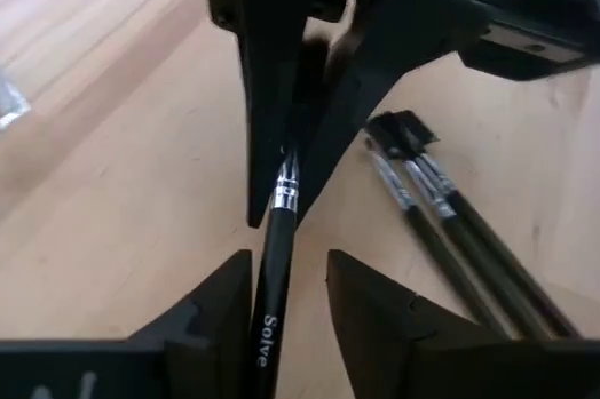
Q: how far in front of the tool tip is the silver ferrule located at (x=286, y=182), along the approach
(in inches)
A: 0.6 in.
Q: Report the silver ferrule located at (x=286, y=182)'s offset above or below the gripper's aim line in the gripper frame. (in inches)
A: Up by 0.9 in.
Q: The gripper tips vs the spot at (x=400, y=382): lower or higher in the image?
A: Higher.
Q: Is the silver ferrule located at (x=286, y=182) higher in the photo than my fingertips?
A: Yes.
